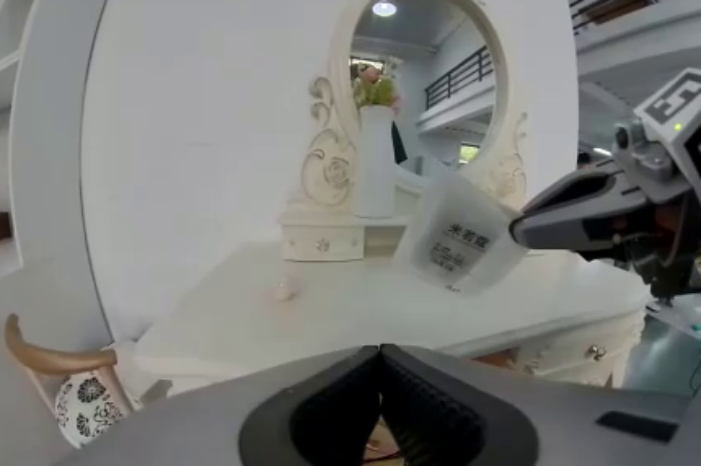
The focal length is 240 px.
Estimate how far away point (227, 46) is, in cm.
47.4
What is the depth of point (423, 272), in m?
0.255
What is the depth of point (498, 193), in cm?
68.6
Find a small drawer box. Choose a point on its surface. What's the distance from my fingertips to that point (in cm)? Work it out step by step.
Where the fingertips would meet: pixel (396, 344), depth ≈ 11.0 cm
Small drawer box: pixel (321, 241), depth ≈ 48.5 cm
Ahead = object depth - fingertip depth = 48.5 - 11.0 = 37.5 cm
Right of the fingertips ≈ -12.4 cm
Down from the fingertips ≈ -3.3 cm
Distance = √(ahead² + right² + down²) = √(37.5² + (-12.4)² + (-3.3)²) = 39.6 cm
